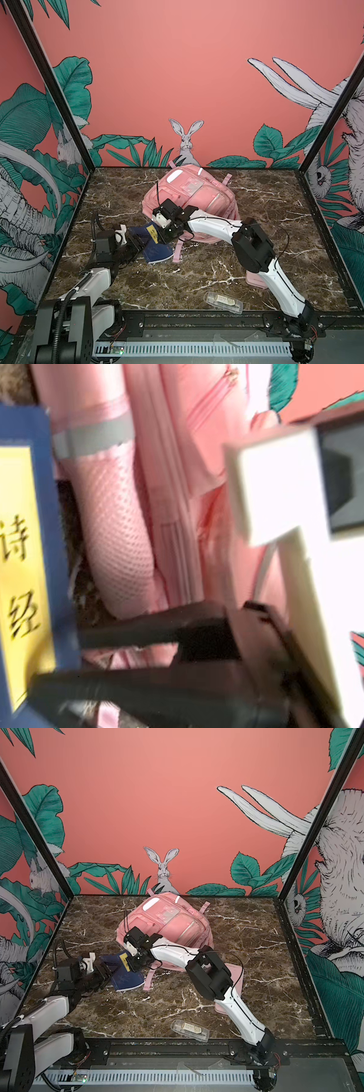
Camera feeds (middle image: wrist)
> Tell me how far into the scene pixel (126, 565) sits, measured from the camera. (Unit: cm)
18.9 centimeters
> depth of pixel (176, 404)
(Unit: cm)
20.1 centimeters
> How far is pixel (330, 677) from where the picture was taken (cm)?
13.9 centimeters
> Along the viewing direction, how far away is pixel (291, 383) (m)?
0.688 meters
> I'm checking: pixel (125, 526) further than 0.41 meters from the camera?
Nope
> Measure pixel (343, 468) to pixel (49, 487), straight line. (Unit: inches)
4.1 inches
